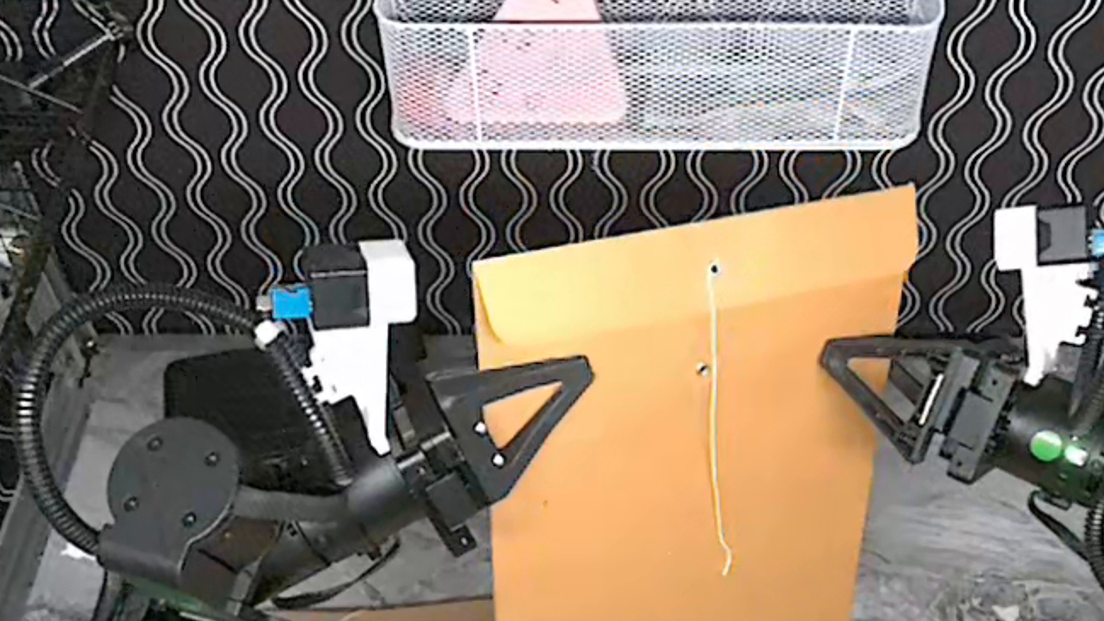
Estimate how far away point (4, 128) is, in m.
0.945
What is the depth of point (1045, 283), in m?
0.640
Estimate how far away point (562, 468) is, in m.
0.648
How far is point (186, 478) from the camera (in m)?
0.526
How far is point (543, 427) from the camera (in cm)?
62.4
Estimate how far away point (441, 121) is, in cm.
92.2
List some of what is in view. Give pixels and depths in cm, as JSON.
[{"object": "pink triangular board", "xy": [546, 58], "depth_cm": 88.0}, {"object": "white wire mesh basket", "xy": [842, 39], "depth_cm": 86.1}]
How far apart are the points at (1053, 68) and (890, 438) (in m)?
0.546
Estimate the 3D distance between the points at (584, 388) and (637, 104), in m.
0.362
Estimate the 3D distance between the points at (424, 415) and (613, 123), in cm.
41.8
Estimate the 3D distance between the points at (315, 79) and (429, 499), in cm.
61.7
